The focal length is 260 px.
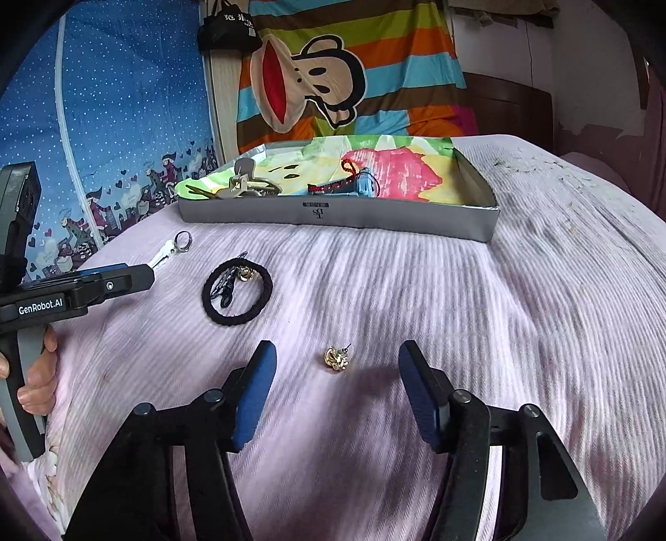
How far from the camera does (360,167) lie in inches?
13.97

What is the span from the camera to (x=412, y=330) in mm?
132

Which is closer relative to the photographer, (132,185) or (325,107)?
(132,185)

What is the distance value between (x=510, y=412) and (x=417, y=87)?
4.902 feet

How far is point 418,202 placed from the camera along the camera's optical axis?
0.191m

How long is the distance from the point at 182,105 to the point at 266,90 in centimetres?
53.2

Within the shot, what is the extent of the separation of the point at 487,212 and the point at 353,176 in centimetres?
12.2

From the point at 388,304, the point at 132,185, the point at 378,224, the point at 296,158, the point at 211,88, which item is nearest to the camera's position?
the point at 388,304

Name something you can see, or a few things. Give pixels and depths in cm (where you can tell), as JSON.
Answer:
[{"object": "hair tie", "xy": [237, 296]}, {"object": "small gold earring", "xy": [337, 358], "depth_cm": 13.0}]

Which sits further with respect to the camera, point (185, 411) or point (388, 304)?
point (388, 304)

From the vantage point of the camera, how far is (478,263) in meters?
0.159

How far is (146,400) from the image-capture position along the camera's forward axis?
0.096m

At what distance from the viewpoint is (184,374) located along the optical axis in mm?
117

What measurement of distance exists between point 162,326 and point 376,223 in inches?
7.32

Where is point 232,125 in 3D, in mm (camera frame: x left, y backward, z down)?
(570, -1158, -866)

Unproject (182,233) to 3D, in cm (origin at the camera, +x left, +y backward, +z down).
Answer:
(16.5, -24.0, -5.1)

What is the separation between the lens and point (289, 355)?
135 mm

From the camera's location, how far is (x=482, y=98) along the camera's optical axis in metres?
1.038
